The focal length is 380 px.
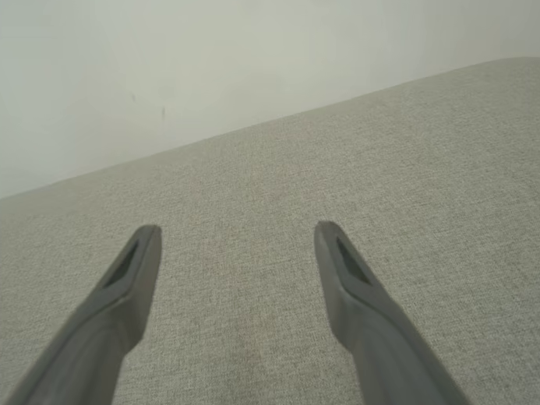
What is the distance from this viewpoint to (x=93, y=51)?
1.823ft

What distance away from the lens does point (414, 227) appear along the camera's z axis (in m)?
0.232

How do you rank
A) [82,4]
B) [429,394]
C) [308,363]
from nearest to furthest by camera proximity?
[429,394], [308,363], [82,4]

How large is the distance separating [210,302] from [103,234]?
0.137 meters

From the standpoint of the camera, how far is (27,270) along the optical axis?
287mm

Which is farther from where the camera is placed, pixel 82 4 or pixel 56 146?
pixel 56 146

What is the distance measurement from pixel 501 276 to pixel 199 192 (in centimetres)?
22.4

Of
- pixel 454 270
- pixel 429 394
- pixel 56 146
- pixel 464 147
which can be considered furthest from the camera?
pixel 56 146

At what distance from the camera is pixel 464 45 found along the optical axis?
58.6cm

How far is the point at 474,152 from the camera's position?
0.285m

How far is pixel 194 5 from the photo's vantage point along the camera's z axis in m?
0.538

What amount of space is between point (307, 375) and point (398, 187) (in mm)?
149

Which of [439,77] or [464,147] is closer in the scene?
[464,147]

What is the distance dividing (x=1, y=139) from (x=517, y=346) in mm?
723

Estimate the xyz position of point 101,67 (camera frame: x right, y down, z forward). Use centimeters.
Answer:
(-25.0, -20.2, 56.7)

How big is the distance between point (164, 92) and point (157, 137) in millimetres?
75

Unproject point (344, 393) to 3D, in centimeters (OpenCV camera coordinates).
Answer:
(3.3, 8.4, 16.4)

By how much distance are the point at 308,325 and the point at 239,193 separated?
0.459 ft

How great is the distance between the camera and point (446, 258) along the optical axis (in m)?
0.209

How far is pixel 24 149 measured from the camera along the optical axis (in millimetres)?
616

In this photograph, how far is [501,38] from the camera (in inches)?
23.00

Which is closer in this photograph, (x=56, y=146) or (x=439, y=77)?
(x=439, y=77)

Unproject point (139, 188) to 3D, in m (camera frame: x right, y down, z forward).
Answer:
(-0.126, -0.013, 0.363)
